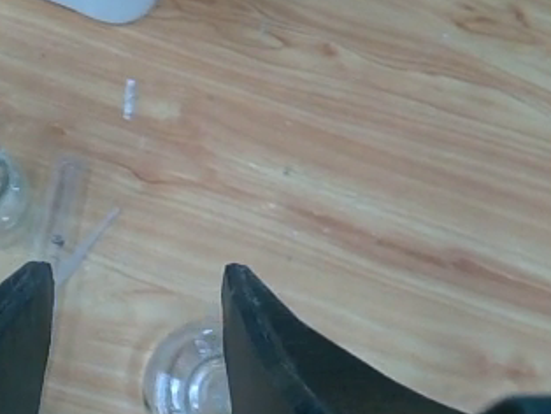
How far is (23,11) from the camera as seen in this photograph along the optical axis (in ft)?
1.33

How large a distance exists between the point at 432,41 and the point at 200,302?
0.24m

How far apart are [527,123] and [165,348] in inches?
11.11

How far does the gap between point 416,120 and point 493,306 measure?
12.6 cm

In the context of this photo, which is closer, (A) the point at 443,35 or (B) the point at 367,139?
(B) the point at 367,139

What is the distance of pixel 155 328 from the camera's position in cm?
39.1

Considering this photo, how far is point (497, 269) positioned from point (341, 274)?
102 millimetres

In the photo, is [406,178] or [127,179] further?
[406,178]

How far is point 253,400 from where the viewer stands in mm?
100

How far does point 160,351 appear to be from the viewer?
1.260 feet

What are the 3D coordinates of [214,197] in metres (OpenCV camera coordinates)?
(-0.038, -0.006, 0.416)

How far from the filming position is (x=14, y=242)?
379 mm

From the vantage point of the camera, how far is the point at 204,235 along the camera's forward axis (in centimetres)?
40.9

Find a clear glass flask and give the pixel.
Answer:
[195, 395]

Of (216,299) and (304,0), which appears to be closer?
(216,299)

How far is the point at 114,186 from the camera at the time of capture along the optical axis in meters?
0.40

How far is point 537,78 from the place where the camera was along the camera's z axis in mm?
492

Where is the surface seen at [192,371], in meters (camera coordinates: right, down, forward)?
(-0.044, 0.085, 0.354)
